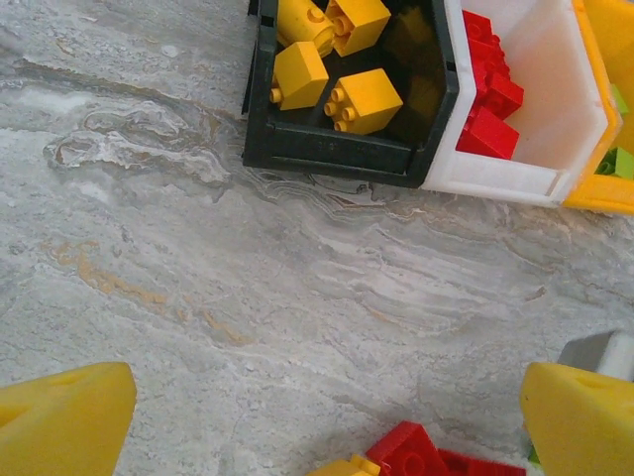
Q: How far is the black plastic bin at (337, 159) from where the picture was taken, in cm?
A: 23.7cm
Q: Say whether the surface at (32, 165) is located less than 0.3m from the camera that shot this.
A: yes
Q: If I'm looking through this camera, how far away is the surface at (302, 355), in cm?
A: 23.2cm
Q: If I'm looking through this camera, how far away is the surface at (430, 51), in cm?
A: 25.0cm
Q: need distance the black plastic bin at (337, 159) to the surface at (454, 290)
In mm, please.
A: 128mm
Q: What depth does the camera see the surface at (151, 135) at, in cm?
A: 24.6cm
